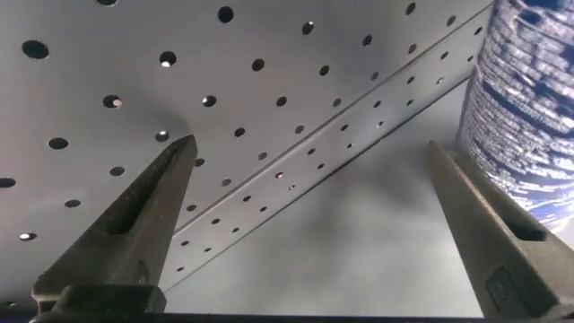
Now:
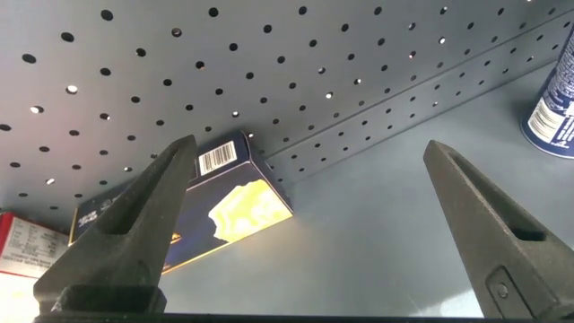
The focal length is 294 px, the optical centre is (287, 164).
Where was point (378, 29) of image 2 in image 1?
[135, 126]
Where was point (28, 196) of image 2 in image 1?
out of view
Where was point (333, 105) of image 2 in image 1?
hidden
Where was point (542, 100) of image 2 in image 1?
hidden
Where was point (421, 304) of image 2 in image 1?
out of view
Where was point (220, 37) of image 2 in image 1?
out of view
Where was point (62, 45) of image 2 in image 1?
out of view
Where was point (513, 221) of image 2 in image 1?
on the gripper
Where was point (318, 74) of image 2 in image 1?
[62, 213]
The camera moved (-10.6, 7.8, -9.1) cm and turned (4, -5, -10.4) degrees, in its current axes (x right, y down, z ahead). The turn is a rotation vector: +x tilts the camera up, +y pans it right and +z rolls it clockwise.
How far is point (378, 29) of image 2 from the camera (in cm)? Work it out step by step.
Same point in image 1: (135, 126)
Lens distortion: small
Without the rotation = (135, 126) rotated by (-4, 5, 10.4) degrees = (174, 124)
Parallax in x = 174 - 378 = -204 px
Pixels from centre = 174 - 287 = -113 px
Depth = (focal length · move right - pixels from centre · move ahead) / parallax = (294 · (-10.6) - (-113) · (-9.1)) / (-204) = (-3116.4 - 1028.3) / (-204) = -4144.7 / (-204) = 20.3 cm
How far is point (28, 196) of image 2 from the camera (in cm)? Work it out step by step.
Same point in image 1: out of view, so can't triangulate
Estimated depth ≈ 21.3 cm
